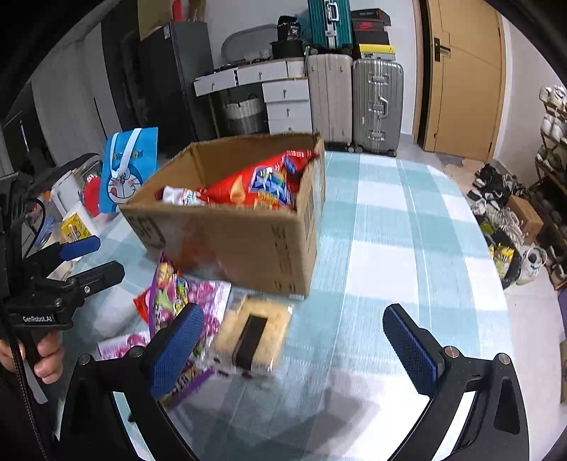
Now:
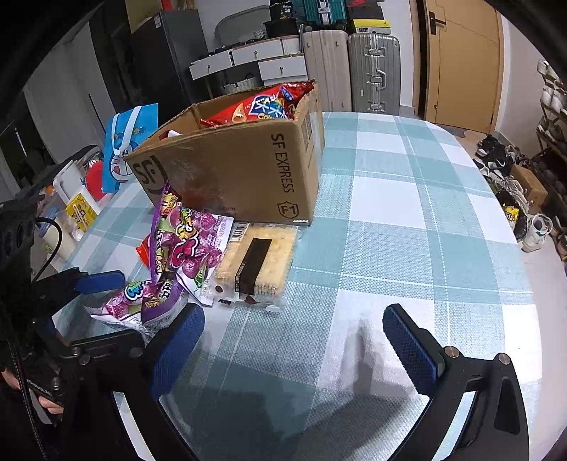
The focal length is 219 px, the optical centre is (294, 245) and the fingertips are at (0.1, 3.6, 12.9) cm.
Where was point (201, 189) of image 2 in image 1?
[198, 256]
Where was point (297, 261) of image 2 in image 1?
[291, 337]
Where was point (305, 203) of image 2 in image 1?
[302, 283]
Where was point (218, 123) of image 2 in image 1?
[216, 199]
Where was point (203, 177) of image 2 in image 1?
[200, 246]
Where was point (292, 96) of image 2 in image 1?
[296, 168]
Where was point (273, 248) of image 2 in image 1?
[268, 328]
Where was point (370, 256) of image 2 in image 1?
[361, 334]
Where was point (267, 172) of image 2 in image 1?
[265, 254]
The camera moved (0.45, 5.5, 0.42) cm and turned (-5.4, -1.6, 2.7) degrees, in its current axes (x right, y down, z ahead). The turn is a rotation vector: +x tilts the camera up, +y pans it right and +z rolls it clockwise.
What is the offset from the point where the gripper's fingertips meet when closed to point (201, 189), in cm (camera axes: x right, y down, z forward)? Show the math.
Same point in image 1: (198, 256)
Lens distortion: too large to triangulate
Depth by eye ≈ 21.6 cm
Right of the camera ≈ -10.1 cm
Down from the camera ≈ -6.0 cm
Offset = (right, down, depth) - fingertips = (-10.1, -6.0, 21.6) - (0.1, 3.6, 12.9) = (-10.2, -9.6, 8.7) cm
Would the fingertips close on that exact spot? no
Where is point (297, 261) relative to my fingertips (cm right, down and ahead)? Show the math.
Same point in image 1: (291, 337)
Lens distortion: too large to triangulate
Depth by eye ≈ 20.4 cm
Right of the camera = (x - centre x) · depth / focal length = (297 - 294) · 20.4 / 219 = 0.3 cm
Down from the camera = (y - centre y) · depth / focal length = (261 - 245) · 20.4 / 219 = 1.5 cm
Offset = (right, down, depth) - fingertips = (0.3, 1.5, 20.4) - (0.1, 3.6, 12.9) = (0.2, -2.1, 7.5) cm
Would the fingertips close on that exact spot? no
